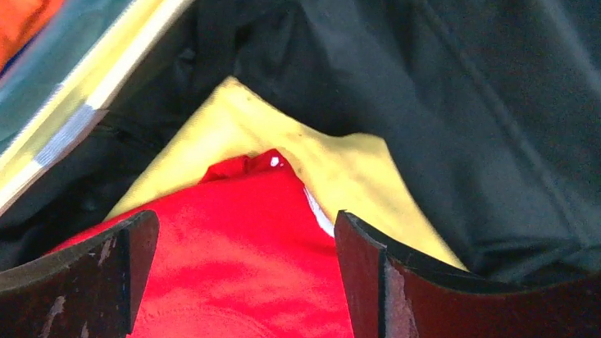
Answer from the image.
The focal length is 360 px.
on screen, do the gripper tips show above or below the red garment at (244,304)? In the image, the gripper tips are above the red garment at (244,304).
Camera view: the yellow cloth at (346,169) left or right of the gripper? Looks like right.
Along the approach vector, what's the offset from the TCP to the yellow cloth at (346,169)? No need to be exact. Approx. 3 in.
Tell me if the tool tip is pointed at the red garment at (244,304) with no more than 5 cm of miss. No.
